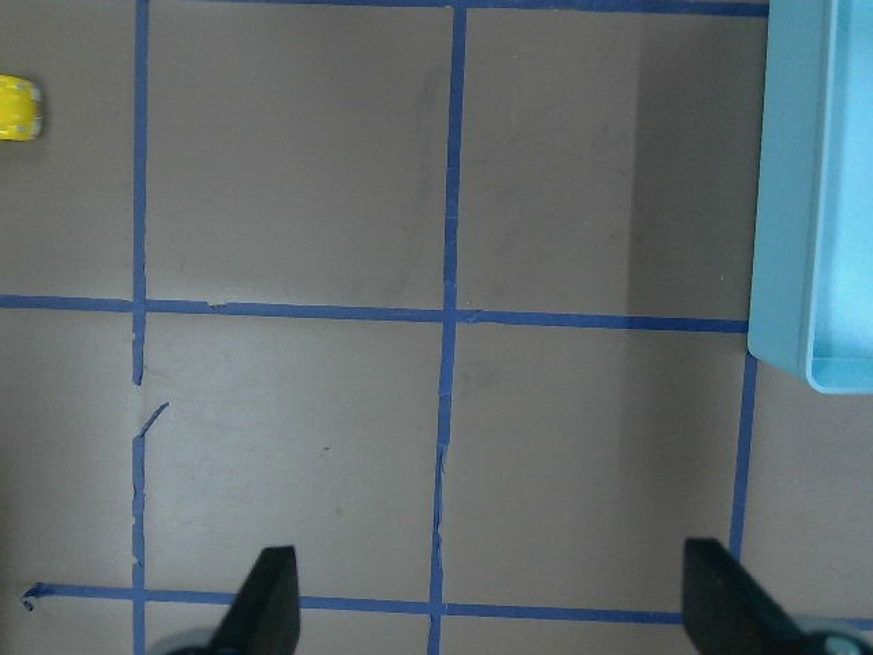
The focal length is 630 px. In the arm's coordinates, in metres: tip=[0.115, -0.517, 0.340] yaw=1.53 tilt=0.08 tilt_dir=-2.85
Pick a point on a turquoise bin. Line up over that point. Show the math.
Turquoise bin: at (810, 319)
Going straight down, the gripper lands at: (467, 391)
Offset right in the image ≈ 0.215 m
Offset up in the image ≈ 0.055 m
Image right, in the arm's axes = (cos(yaw), sin(yaw)) = (cos(1.53), sin(1.53)) = (0.041, 0.999)
Image up, in the arm's axes = (-sin(yaw), cos(yaw)) = (-0.999, 0.041)
Move = offset right × image right + offset up × image up = 0.215 × (0.041, 0.999) + 0.055 × (-0.999, 0.041) = (-0.046, 0.217) m
Goal = tip + move = (0.115, -0.517) + (-0.046, 0.217) = (0.069, -0.300) m
Length of the move = √((-0.046)² + 0.217²) = 0.222 m
Lined up already (within 0.02 m)? 0.222 ≥ 0.02, so no
